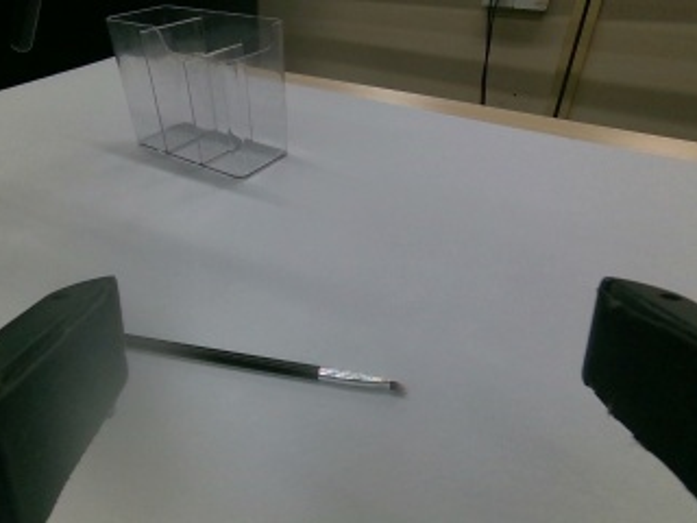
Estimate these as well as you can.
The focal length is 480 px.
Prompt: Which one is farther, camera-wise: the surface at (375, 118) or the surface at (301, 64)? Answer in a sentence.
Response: Of the surface at (375, 118) and the surface at (301, 64), the one with the larger depth is the surface at (301, 64).

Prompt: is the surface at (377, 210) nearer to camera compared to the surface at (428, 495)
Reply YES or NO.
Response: NO

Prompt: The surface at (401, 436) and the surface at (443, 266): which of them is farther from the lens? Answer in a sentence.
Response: Of the surface at (401, 436) and the surface at (443, 266), the more distant from the viewpoint is the surface at (443, 266).

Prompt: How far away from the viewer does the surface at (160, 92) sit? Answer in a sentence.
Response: The camera depth at the surface at (160, 92) is 34.3 centimetres.

